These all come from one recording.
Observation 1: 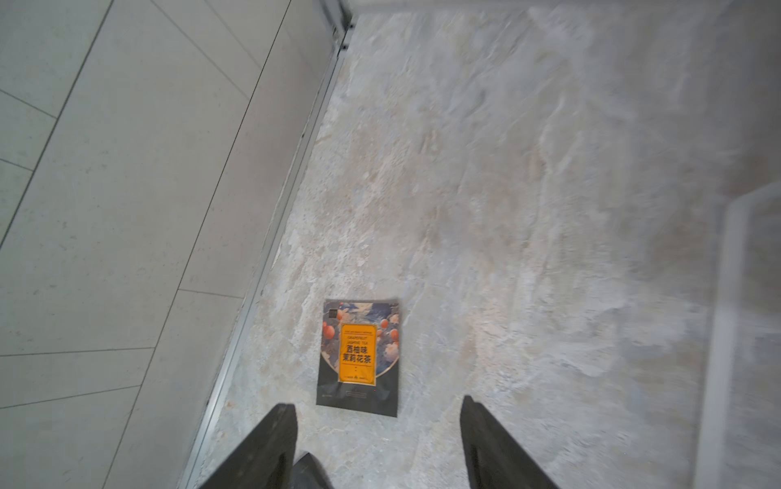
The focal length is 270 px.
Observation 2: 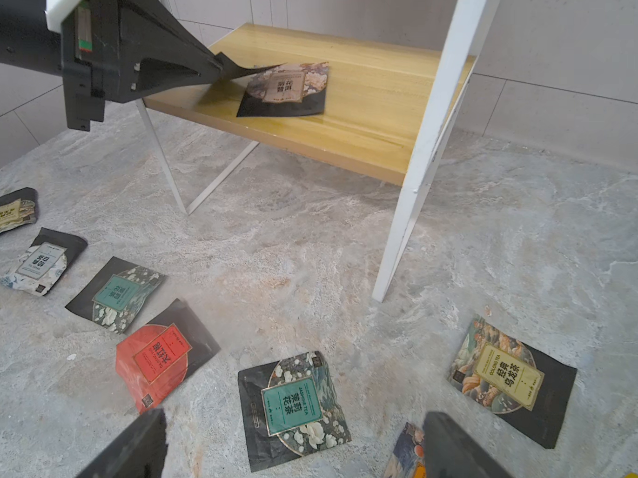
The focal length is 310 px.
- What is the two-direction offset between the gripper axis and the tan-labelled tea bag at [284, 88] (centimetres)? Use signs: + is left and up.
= 1.1, 8.0
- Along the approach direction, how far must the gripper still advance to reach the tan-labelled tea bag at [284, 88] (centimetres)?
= 27.5
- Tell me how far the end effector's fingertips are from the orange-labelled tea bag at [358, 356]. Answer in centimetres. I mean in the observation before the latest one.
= 16.2
